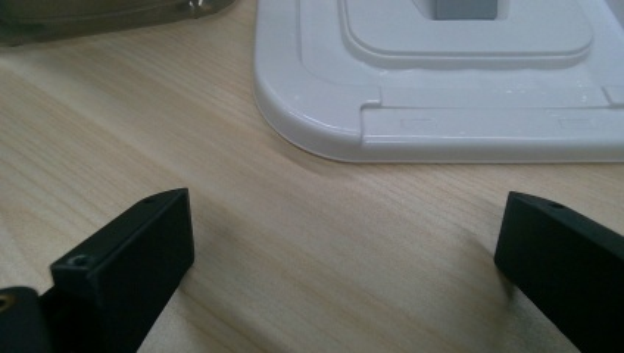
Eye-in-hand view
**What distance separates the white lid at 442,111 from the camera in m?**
Approximately 0.109 metres

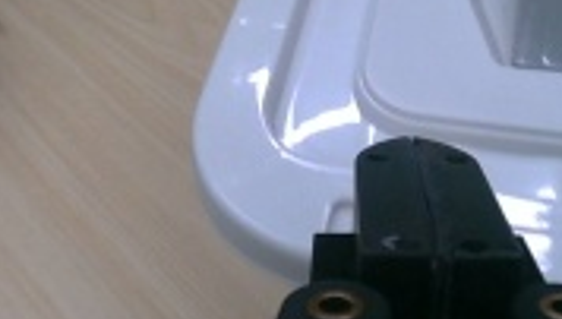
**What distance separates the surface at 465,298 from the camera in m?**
Approximately 0.076 metres

